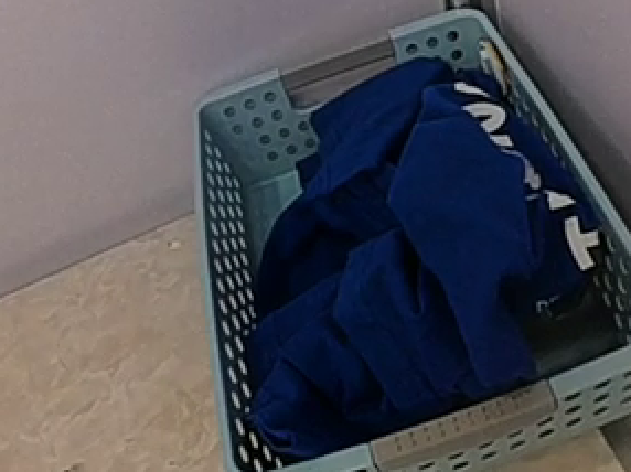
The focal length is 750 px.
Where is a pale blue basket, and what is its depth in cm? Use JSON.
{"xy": [248, 188], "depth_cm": 53.2}
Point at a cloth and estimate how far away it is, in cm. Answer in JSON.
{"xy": [437, 228], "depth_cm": 32.5}
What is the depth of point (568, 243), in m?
0.36
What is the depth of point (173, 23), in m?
0.47
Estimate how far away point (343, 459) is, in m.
0.29
